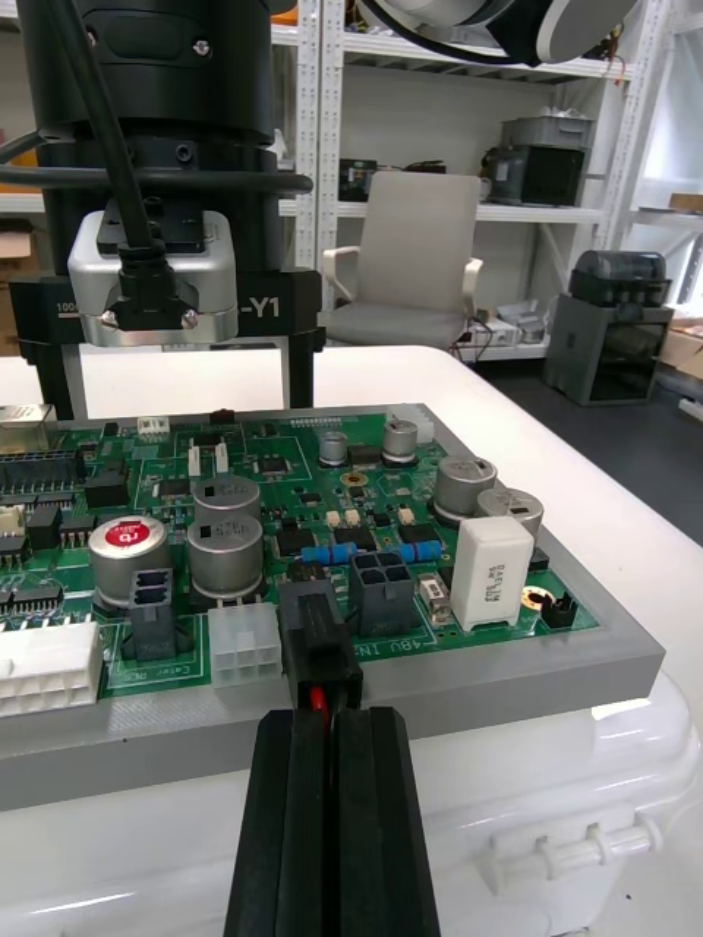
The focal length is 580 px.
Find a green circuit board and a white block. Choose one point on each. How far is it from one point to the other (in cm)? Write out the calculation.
Green circuit board: pixel (299, 444), depth ≈ 22.4 cm
White block: pixel (491, 567), depth ≈ 12.6 cm
Difference across the image ≈ 5.9 cm
Depth difference = 22.4 − 12.6 = 9.8 cm
Total distance = √(difference across the image² + depth difference²) = √(5.9² + 9.8²) = 11.4 cm
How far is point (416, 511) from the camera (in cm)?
18.2
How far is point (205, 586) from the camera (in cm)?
13.9
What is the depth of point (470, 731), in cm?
13.6
